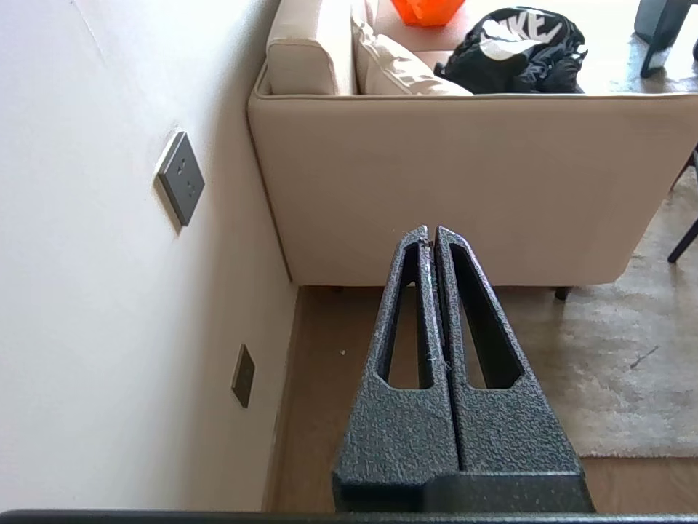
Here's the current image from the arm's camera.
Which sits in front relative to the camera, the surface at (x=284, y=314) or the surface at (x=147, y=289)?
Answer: surface at (x=147, y=289)
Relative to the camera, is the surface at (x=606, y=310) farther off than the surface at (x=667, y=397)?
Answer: Yep.
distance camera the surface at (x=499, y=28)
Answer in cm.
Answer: 126.7
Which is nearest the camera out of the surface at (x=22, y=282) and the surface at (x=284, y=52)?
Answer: surface at (x=22, y=282)
